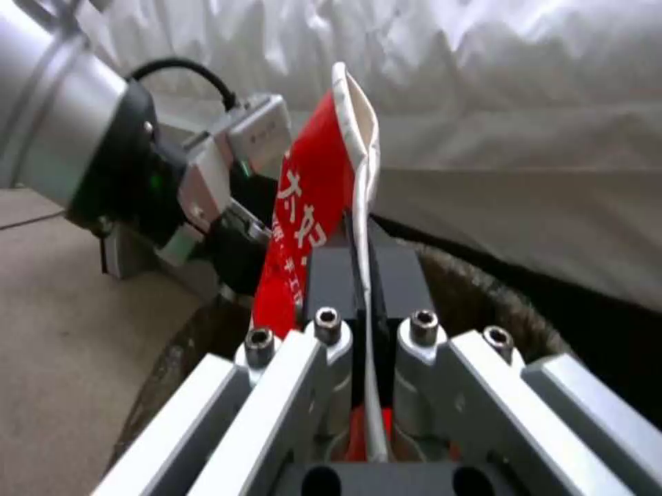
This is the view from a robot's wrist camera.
- What's the camera's distance to the spot at pixel [234, 221]? Measure in mm.
- 196 mm
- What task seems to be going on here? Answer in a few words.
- Gripping a red-and-white item
- dist the spot at pixel [345, 53] to the spot seen at [310, 200]? Measure in mm.
- 229 mm
- Are the camera and the spot seen at [310, 200] less than 300 mm apart? (Y/N)
- Y
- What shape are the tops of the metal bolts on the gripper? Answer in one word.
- Round
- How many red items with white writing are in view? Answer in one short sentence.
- There is one red item with white writing.
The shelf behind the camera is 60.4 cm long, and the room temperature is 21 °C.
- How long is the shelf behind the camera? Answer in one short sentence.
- The shelf is 60.4 cm long.
